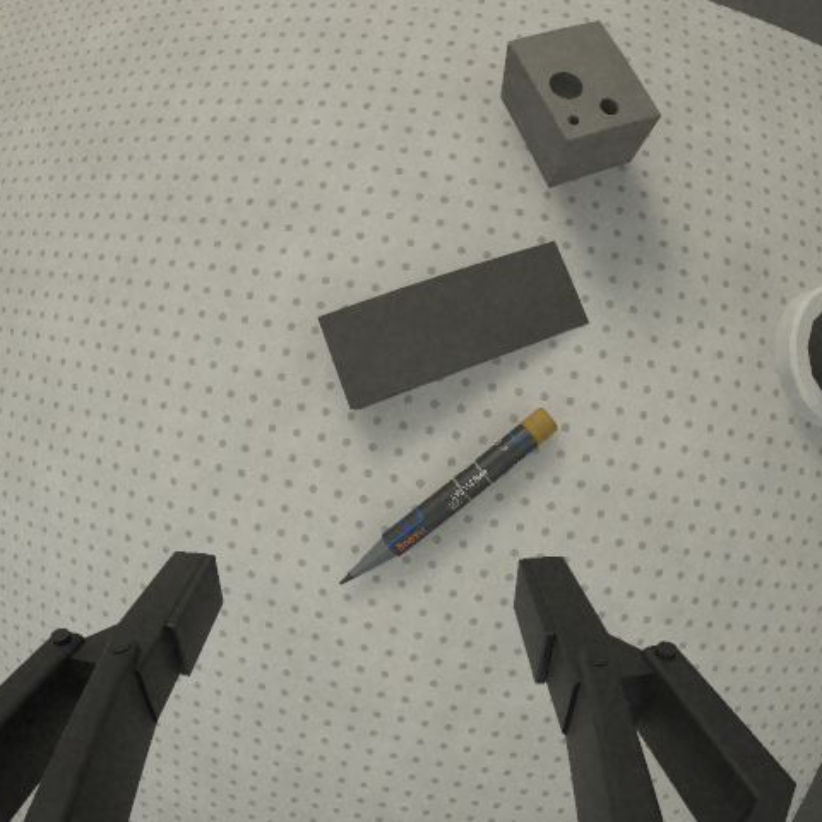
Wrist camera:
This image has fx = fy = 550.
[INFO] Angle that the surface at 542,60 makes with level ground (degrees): 0 deg
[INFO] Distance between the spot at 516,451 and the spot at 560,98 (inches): 7 inches
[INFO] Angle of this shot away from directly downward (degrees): 4 deg
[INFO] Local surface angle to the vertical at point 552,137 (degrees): 0 deg
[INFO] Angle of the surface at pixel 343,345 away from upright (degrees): 81 deg
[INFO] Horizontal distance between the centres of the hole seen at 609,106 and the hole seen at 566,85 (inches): 1 inch
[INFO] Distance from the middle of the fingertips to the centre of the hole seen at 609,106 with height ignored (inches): 9 inches
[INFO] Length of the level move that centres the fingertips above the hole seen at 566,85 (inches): 9 inches
